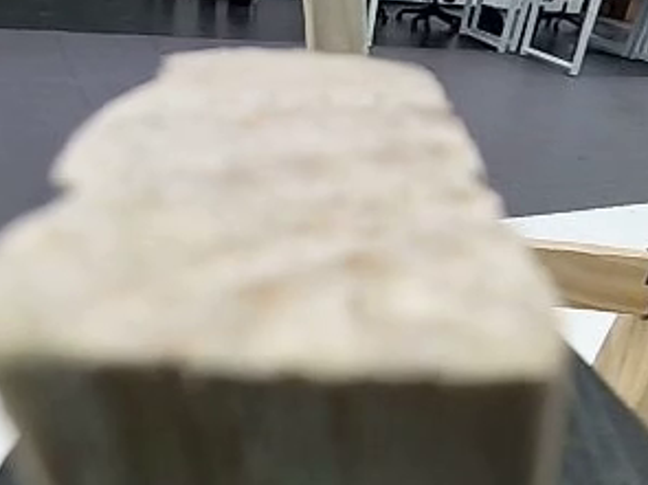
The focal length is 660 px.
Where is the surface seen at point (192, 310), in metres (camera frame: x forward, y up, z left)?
(0.044, -0.004, 0.009)

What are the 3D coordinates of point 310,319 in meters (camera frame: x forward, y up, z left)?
(0.044, -0.005, 0.001)

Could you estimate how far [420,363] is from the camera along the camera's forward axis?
0.139 feet

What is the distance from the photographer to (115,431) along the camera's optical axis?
0.145ft

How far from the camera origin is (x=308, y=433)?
0.04 m

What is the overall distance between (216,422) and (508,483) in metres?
0.02

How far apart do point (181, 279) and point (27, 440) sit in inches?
0.56

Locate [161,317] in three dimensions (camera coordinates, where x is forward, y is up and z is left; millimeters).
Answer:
(44, -5, 10)

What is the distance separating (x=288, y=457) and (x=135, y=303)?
0.56 inches

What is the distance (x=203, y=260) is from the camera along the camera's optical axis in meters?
0.05

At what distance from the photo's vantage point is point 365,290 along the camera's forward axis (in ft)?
0.15

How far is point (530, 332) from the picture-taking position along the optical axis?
0.147 ft

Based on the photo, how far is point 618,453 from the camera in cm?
5.7

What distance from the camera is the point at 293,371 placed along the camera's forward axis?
4.2cm

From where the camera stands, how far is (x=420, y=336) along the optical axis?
0.04 metres
